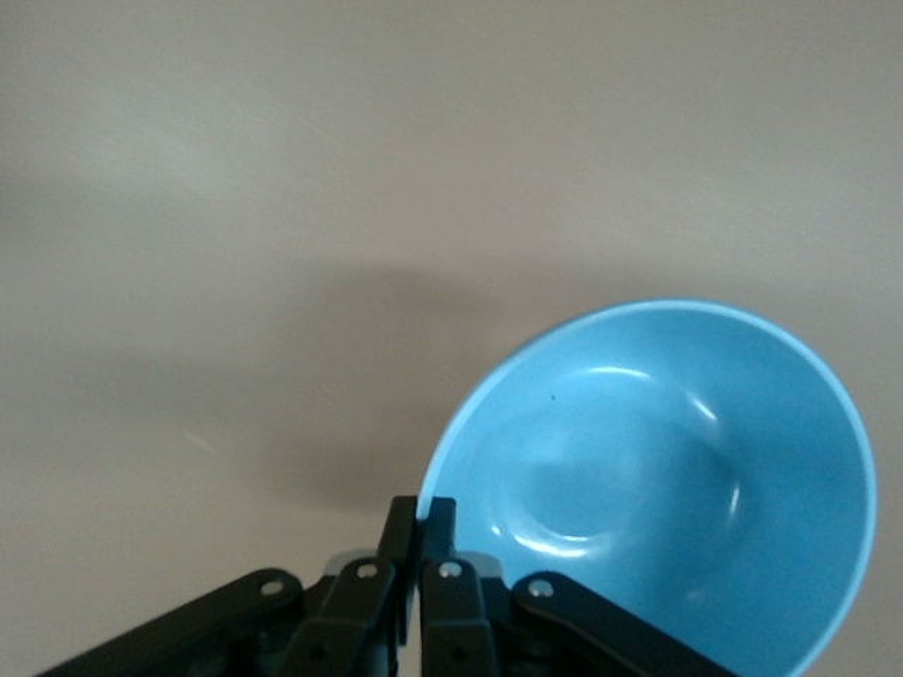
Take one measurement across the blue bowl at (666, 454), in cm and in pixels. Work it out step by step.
Real span ≈ 12.2 cm
Edge pixels: (475, 389), (871, 543)
Span in the image = √((871 − 475)² + (543 − 389)²) = 425 px
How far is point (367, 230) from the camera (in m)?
0.274
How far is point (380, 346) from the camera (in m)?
0.287
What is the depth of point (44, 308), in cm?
27.0
